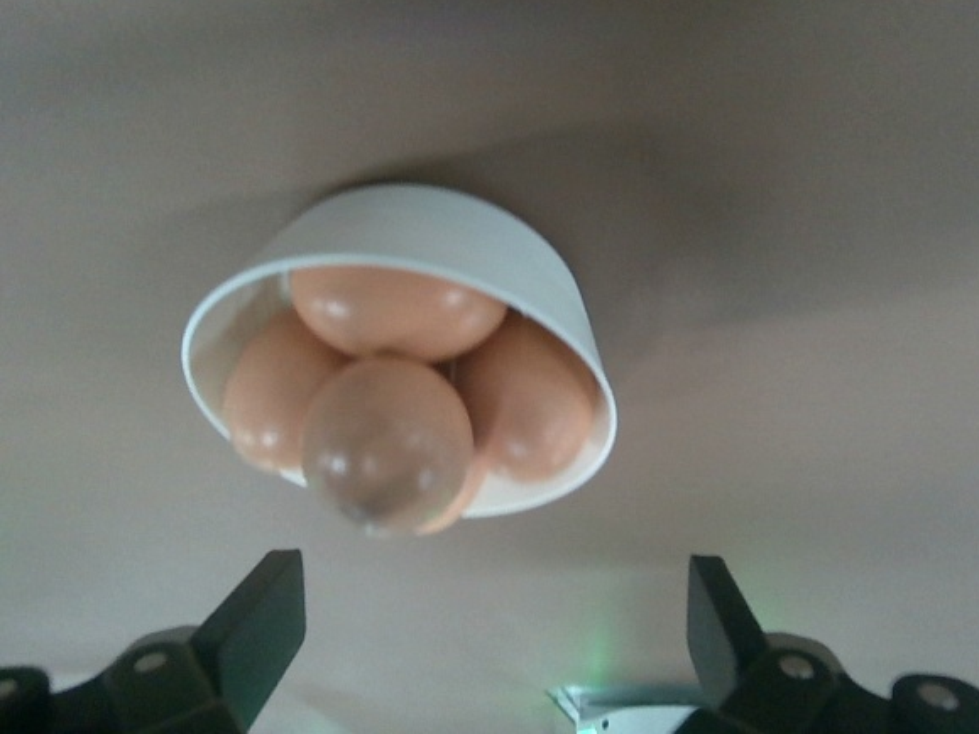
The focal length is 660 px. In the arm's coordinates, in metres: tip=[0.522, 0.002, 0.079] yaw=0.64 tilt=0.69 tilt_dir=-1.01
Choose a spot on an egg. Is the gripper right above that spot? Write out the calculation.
Egg: at (366, 310)
Where the gripper would land: (512, 469)
Error right in the image ≈ -0.033 m
Error up in the image ≈ 0.051 m
Image right, in the arm's axes = (cos(yaw), sin(yaw)) = (cos(0.64), sin(0.64)) = (0.802, 0.597)
Image up, in the arm's axes = (-sin(yaw), cos(yaw)) = (-0.597, 0.802)
Move = error right × image right + error up × image up = -0.033 × (0.802, 0.597) + 0.051 × (-0.597, 0.802) = (-0.057, 0.021) m
Target = tip + move = (0.522, 0.002) + (-0.057, 0.021) = (0.465, 0.023) m
Distance to move = √((-0.057)² + 0.021²) = 0.061 m
Lined up (within 0.02 m)? 0.061 ≥ 0.02, so no
